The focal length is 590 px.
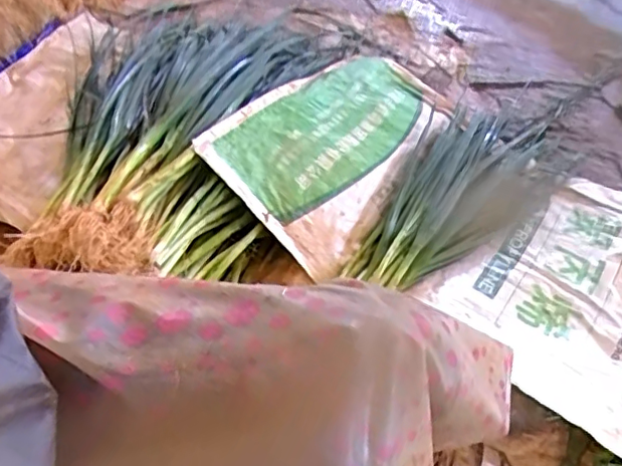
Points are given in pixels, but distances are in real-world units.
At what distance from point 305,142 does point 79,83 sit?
0.544 meters

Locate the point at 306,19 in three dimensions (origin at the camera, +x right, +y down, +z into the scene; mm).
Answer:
(-10, -518, 1429)

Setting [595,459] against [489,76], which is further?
[489,76]

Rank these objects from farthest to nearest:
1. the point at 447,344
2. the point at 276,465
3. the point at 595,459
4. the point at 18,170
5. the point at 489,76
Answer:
1. the point at 489,76
2. the point at 18,170
3. the point at 595,459
4. the point at 447,344
5. the point at 276,465

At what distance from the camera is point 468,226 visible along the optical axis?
0.932 meters

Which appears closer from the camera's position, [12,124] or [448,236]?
[448,236]

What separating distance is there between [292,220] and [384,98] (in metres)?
0.342

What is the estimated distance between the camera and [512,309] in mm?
874

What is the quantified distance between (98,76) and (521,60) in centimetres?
90.7

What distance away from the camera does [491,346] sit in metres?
0.530

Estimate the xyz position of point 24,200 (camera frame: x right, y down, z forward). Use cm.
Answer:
(-45.9, -5.2, 94.5)

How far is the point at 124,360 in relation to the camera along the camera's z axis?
34.7 cm

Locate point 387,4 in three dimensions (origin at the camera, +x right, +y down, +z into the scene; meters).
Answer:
(0.203, -0.608, 1.566)

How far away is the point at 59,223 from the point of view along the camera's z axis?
715 mm

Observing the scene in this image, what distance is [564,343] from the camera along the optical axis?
2.739 feet

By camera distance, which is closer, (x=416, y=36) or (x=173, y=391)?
(x=173, y=391)

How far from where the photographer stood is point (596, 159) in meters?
1.121

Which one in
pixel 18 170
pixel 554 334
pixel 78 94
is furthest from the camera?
pixel 78 94

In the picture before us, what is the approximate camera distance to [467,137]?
3.460ft

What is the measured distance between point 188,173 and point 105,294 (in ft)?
1.486

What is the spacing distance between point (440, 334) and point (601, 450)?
16.82 inches

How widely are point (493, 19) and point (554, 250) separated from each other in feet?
2.257

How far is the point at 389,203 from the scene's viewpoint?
948 mm
